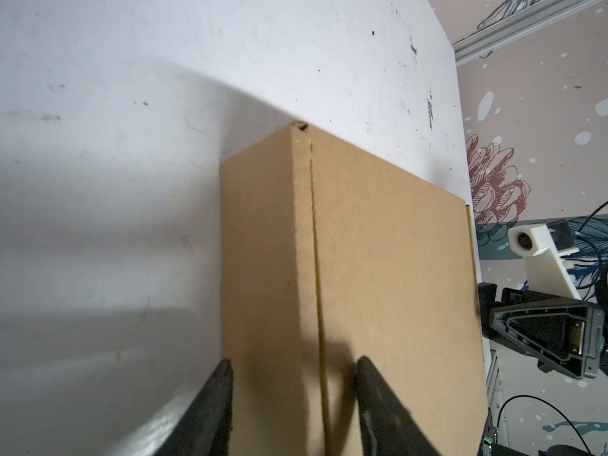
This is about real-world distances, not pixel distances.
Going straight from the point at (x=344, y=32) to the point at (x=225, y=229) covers 20.6 cm.
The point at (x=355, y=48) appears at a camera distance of 23.8 cm.
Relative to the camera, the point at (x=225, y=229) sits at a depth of 11.4 cm.
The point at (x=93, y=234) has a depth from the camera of 8.1 cm.
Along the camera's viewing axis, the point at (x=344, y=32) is 22.3 cm out.
